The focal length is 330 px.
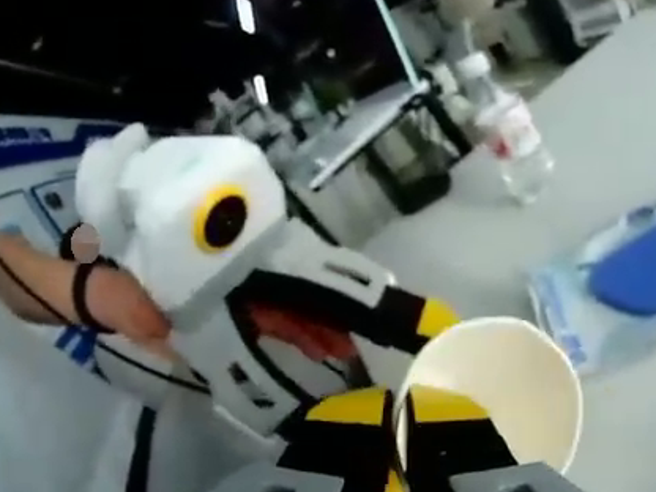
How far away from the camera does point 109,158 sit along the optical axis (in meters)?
0.110

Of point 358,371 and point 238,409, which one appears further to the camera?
point 358,371

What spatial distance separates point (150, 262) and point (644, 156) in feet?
1.386

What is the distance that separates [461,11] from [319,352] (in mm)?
4531

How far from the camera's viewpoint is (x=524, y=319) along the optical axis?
9.13 inches

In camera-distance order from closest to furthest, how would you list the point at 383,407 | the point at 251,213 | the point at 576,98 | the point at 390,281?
the point at 383,407 < the point at 251,213 < the point at 390,281 < the point at 576,98

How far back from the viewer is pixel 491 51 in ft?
10.732

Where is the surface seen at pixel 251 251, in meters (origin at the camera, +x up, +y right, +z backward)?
(-0.002, -0.034, -0.146)

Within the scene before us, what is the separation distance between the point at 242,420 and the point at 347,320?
7.3cm

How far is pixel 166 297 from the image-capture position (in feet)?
0.389

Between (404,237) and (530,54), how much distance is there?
3803 mm

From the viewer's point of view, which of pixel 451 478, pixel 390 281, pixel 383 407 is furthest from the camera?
pixel 390 281

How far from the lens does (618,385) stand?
0.134 m

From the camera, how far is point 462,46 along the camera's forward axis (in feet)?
3.964

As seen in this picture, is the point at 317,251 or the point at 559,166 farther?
the point at 559,166

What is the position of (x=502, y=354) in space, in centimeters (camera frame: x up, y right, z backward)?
(-3.9, 5.9, -10.1)

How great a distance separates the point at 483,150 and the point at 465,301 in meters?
0.330

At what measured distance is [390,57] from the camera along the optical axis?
50.5 centimetres

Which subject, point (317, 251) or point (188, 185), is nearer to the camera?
point (188, 185)

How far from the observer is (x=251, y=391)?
12.5 centimetres

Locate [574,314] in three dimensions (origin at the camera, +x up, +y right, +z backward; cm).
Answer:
(-5.1, 17.1, -18.7)

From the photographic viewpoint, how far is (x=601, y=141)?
0.298m

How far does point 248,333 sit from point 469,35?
4.935 feet
